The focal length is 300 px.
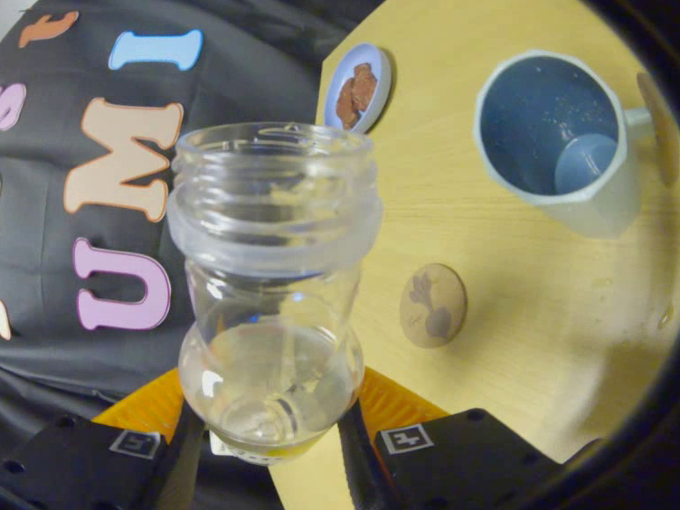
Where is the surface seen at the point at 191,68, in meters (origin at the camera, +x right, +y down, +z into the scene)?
(-0.368, -0.590, 0.577)

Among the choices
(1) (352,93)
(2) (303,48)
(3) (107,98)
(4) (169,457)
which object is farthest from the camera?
(2) (303,48)

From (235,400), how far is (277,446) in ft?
0.091

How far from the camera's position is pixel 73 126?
1.560 ft

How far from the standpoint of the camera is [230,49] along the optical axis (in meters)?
0.593

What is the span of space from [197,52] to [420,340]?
91.0cm

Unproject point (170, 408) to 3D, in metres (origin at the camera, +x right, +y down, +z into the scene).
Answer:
(-0.058, 0.067, 0.083)

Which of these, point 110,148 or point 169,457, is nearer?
point 169,457

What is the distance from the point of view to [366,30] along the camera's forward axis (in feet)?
1.368

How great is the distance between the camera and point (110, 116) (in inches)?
20.46

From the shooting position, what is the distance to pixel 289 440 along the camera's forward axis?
86 mm

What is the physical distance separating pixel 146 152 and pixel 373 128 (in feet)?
1.869

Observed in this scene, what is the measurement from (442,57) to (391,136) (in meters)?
0.145

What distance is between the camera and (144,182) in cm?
60.3

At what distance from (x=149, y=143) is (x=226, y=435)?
0.776 metres

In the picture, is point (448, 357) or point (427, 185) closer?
point (448, 357)

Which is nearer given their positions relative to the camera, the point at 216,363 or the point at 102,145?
the point at 216,363

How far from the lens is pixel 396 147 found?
35.1 cm

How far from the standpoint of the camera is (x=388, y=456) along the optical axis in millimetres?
65

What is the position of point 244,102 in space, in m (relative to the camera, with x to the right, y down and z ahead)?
(-0.228, -0.460, 0.652)

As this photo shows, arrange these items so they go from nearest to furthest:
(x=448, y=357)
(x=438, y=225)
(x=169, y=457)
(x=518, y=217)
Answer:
(x=169, y=457) → (x=518, y=217) → (x=448, y=357) → (x=438, y=225)

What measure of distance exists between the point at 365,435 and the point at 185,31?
40.09 inches

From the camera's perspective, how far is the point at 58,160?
1.571ft
